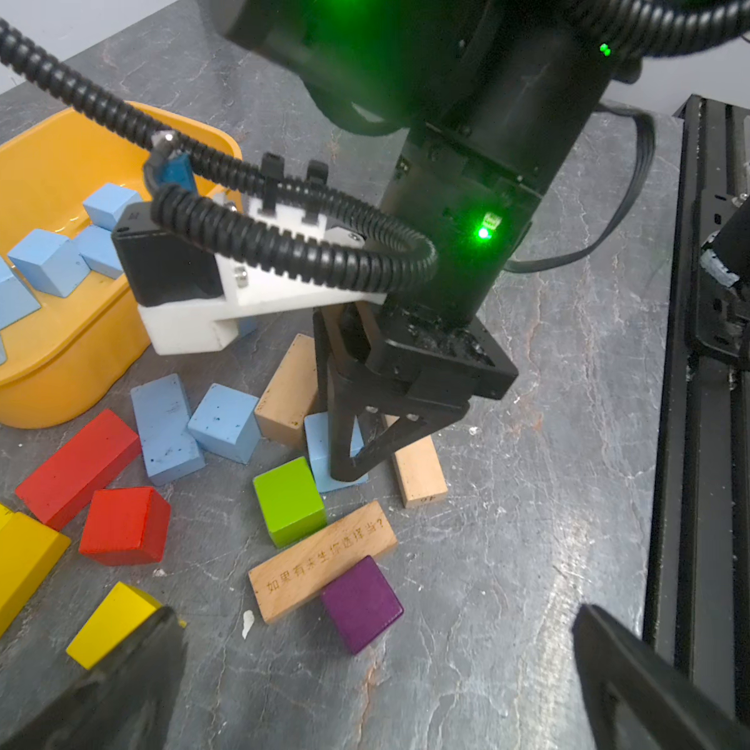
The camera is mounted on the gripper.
width of the green cube in scene: 0.029 meters.
